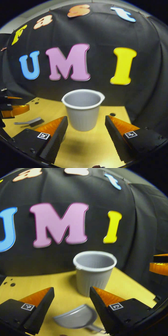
<question>How far does the garbage bin at pixel column 94, row 273 lie from the point of view of this shot? Round it. Tell me briefly.</question>
<answer>Roughly 0.33 metres.</answer>
<question>How far does point column 90, row 302 lie from the point of view of this shot? Round it. Tell me briefly.</question>
<answer>Roughly 0.38 metres.</answer>
<question>How far does the worktop at pixel column 62, row 285 lie from the point of view of this shot? Round it. Tell me briefly.</question>
<answer>Roughly 0.51 metres.</answer>
<question>How far does point column 138, row 256 lie from the point of view of this shot? Round it. Tell me briefly.</question>
<answer>Roughly 0.77 metres.</answer>
<question>How far does point column 82, row 229 lie from the point of view of this shot? Round it. Tell me briefly.</question>
<answer>Roughly 0.49 metres.</answer>
<question>How far does point column 132, row 235 lie from the point of view of this shot? Round it. Tell me briefly.</question>
<answer>Roughly 0.74 metres.</answer>
